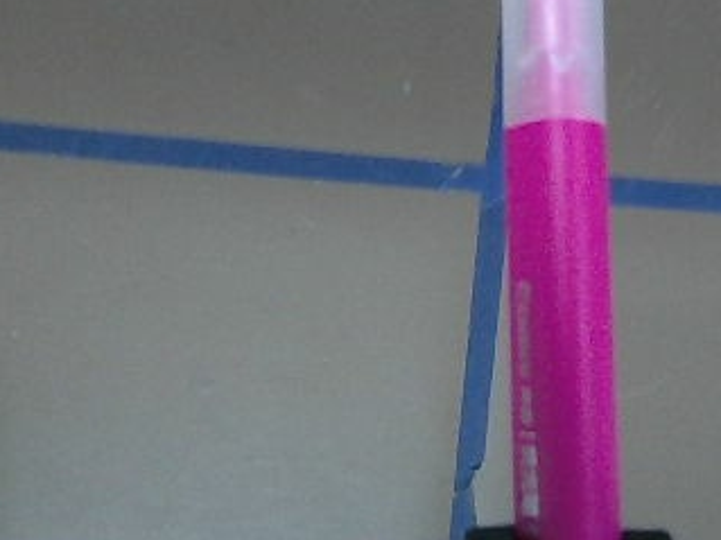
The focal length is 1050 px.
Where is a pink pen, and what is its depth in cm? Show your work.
Location: (554, 64)
Edge pixels: (511, 322), (611, 318)
Size in the image = sqrt((611 - 511)^2 + (322 - 318)^2) = 100 px
Actual size ≈ 1.4 cm
Distance from the camera = focal length * actual size / size in the image = 1050 * 1.4 / 100 = 14.7 cm
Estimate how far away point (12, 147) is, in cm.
34.7
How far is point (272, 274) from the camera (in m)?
0.360
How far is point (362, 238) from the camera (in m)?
0.358
